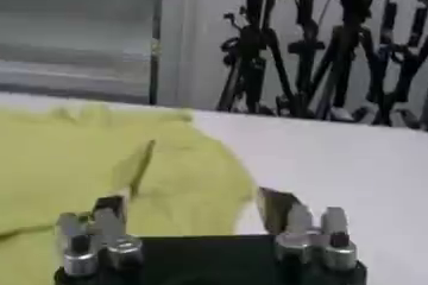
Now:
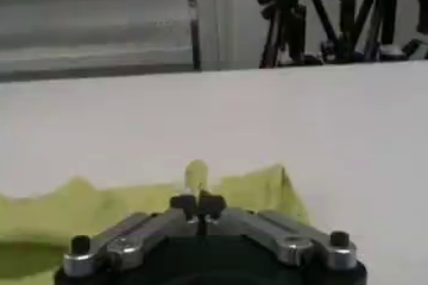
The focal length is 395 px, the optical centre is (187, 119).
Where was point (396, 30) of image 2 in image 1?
[347, 95]
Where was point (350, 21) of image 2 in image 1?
[306, 81]
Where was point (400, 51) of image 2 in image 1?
[349, 116]
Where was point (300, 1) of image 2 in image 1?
[261, 54]
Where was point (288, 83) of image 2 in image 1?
[242, 130]
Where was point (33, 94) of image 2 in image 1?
out of view
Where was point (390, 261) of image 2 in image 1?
out of view
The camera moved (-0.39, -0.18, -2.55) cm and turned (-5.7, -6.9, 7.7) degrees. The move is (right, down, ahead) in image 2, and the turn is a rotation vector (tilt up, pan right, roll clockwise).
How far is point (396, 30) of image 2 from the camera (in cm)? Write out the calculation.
Match in image 1: (347, 95)
Lens distortion: small
Corrected for the turn = (347, 95) rotated by (5.7, 6.9, -7.7) degrees = (400, 26)
Shift in x = 400 - 396 = 4 px, too small to triangulate
Depth by eye ≈ 114.9 cm
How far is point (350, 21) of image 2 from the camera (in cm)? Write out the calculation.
Match in image 1: (306, 81)
Lens distortion: small
Corrected for the turn = (306, 81) rotated by (5.7, 6.9, -7.7) degrees = (353, 18)
Shift in x = 353 - 350 = 3 px, too small to triangulate
Depth by eye ≈ 106.4 cm
